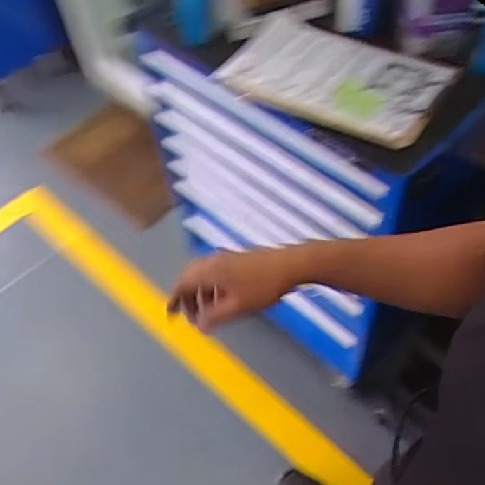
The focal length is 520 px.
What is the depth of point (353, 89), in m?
0.88
